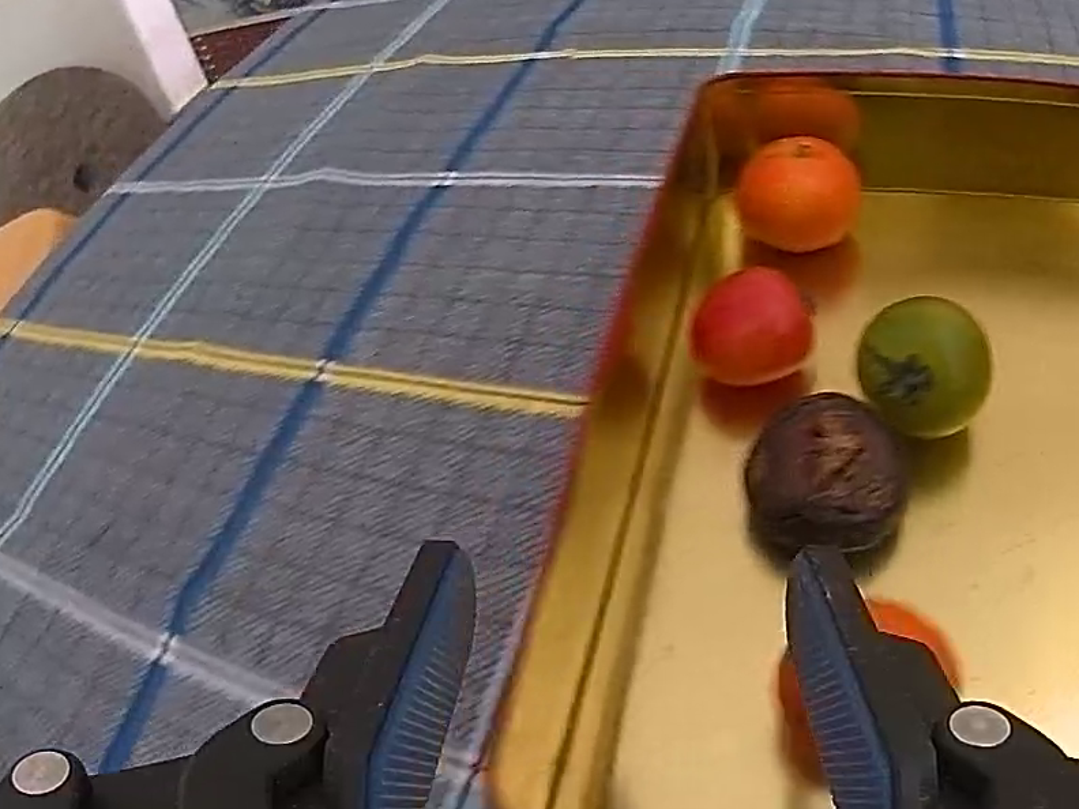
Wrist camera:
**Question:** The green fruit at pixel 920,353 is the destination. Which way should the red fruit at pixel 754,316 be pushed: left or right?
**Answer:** right

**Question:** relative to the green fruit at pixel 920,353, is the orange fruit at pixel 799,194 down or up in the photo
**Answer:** up

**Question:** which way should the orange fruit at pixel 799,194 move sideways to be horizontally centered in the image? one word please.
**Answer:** left

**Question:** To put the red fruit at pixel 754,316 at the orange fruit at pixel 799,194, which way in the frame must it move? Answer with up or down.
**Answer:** up

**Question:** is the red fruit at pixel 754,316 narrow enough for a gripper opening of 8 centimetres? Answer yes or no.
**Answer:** yes

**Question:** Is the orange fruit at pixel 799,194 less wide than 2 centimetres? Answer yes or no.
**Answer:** no

